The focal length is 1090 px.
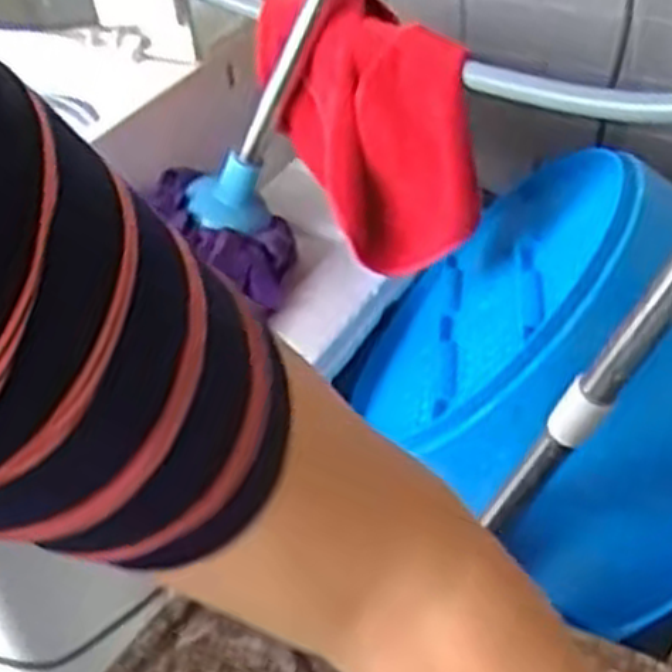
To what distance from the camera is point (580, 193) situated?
31.21 inches

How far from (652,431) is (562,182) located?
22.2 cm

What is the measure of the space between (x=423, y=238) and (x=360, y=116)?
0.329 feet

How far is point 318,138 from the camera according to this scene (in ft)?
2.863

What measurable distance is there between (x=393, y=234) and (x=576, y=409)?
25.5 centimetres

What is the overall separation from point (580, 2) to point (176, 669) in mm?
628

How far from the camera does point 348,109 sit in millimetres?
820

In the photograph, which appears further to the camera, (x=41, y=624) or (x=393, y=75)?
(x=41, y=624)

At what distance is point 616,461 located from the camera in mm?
701

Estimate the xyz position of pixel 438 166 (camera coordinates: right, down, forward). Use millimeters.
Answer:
(74, -121, 784)

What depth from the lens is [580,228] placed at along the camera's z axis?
767 millimetres

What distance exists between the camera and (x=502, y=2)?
93.6cm

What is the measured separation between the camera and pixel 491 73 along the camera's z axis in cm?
73.2

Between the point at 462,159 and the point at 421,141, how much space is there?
0.033 meters

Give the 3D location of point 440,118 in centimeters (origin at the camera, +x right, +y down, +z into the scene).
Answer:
(7.4, -15.4, 77.4)

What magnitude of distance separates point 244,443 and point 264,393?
0.051 feet

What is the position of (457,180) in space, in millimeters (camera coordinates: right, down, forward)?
(87, -111, 782)

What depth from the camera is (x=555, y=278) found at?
0.763m

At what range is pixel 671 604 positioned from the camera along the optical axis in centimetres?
67.6
